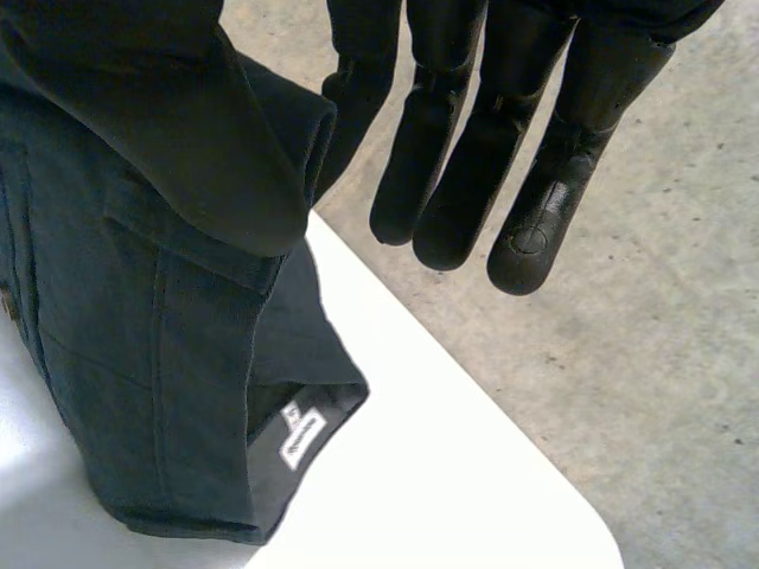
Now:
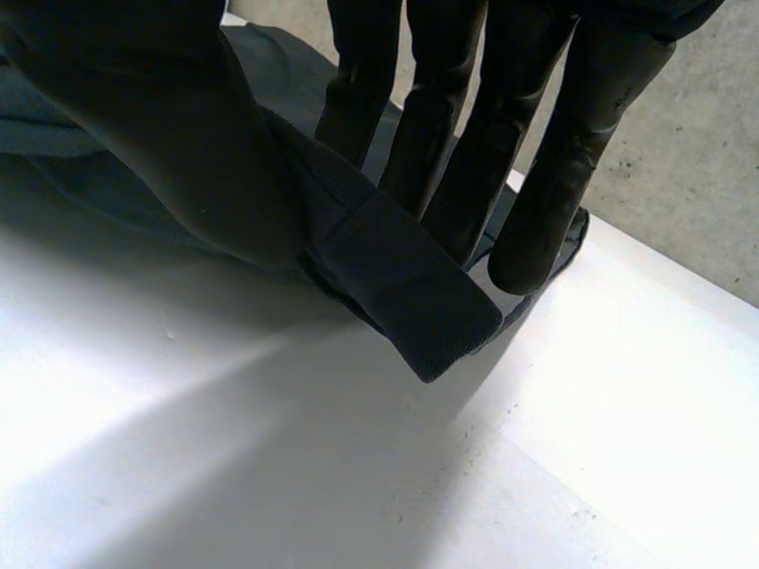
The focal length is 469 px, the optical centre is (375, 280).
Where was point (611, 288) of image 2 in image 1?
[389, 390]
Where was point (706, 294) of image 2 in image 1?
[470, 400]
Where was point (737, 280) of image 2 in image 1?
[498, 390]
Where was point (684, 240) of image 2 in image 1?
[469, 347]
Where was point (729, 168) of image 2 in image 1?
[510, 299]
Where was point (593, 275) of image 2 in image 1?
[378, 375]
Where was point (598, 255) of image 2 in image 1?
[391, 353]
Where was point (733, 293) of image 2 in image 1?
[493, 400]
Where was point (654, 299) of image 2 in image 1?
[423, 404]
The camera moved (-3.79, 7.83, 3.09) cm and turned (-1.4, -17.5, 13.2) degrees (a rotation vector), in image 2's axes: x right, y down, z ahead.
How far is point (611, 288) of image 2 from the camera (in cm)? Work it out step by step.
In image 1: (389, 390)
Lens distortion: small
Without the rotation = (389, 390) rotated by (1.4, 17.5, -13.2) degrees = (562, 361)
Parallax in y = 361 - 288 = 73 px
Pixels from centre = 361 - 280 = 81 px
Depth = (focal length * move down - pixels from centre * move ahead) / parallax = (469 * 7.83 - 81 * 3.09) / 73 = (3672.27 - 250.29) / 73 = 3421.98 / 73 = 46.9 cm
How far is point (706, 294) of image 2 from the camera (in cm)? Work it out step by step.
In image 1: (470, 400)
Lens distortion: small
Without the rotation = (470, 400) rotated by (1.4, 17.5, -13.2) degrees = (660, 357)
Parallax in y = 357 - 294 = 63 px
Pixels from centre = 357 - 280 = 77 px
Depth = (focal length * move down - pixels from centre * move ahead) / parallax = (469 * 7.83 - 77 * 3.09) / 63 = (3672.27 - 237.93) / 63 = 3434.34 / 63 = 54.5 cm
